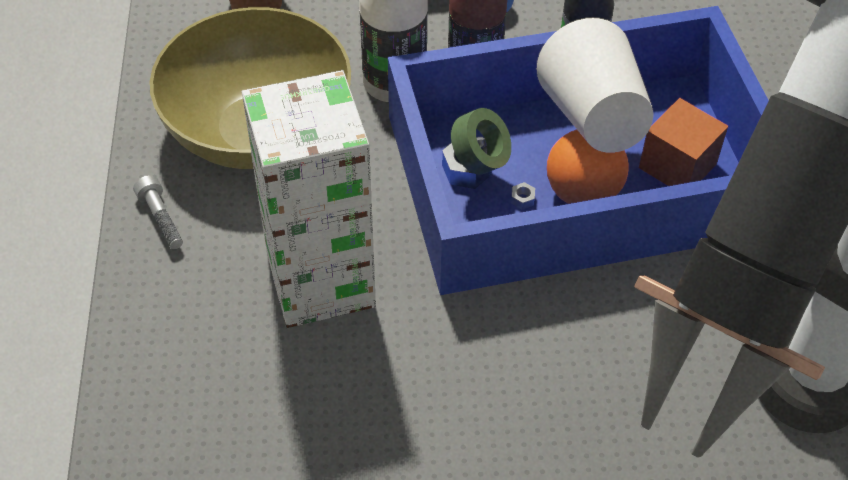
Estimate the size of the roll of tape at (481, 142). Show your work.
Real span ≈ 5.1 cm
Endpoints: (468, 113), (493, 169)
Apparent span = √((493 − 468)² + (169 − 113)²) = 61 px
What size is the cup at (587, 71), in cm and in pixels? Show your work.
Real span ≈ 11.4 cm
Endpoints: (570, 23), (616, 151)
Apparent span = √((616 − 570)² + (151 − 23)²) = 136 px
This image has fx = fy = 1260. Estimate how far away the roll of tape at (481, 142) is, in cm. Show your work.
Depth = focal length × real span ÷ apparent span = 1260 × 5.1 ÷ 61 = 105.3 cm
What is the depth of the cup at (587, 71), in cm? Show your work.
Depth = focal length × real span ÷ apparent span = 1260 × 11.4 ÷ 136 = 105.6 cm
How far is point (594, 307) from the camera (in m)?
1.012
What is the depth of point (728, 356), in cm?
98.6
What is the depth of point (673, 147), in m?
1.049
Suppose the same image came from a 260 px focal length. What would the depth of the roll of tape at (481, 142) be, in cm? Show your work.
Depth = focal length × real span ÷ apparent span = 260 × 5.1 ÷ 61 = 21.7 cm
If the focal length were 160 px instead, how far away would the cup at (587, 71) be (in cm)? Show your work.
Depth = focal length × real span ÷ apparent span = 160 × 11.4 ÷ 136 = 13.4 cm
